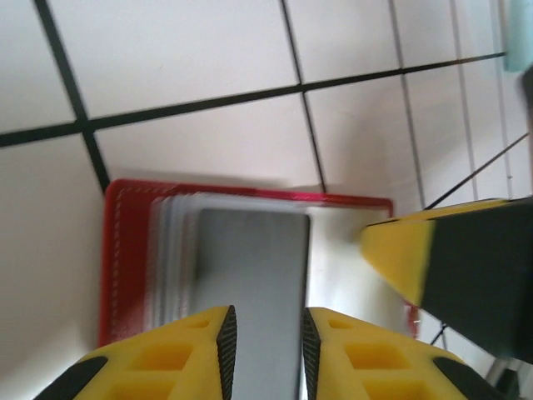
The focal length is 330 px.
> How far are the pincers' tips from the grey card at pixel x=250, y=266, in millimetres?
Approx. 39 millimetres
